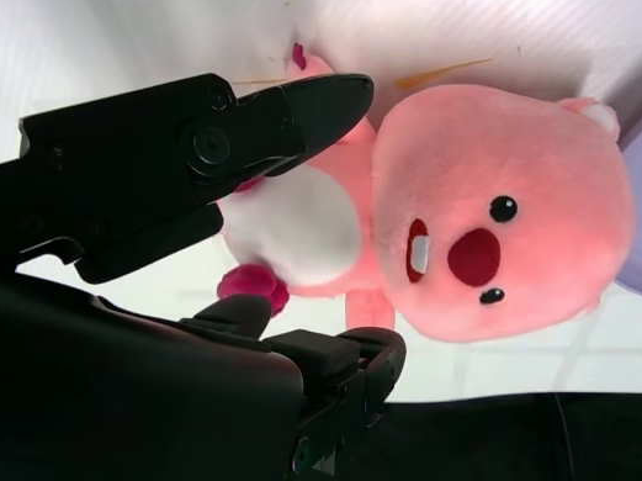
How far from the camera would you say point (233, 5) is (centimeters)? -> 21.5 cm.
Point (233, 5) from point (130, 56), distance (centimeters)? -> 6.0 cm.
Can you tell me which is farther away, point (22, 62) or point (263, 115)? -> Point (22, 62).
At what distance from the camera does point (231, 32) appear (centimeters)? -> 22.4 cm.
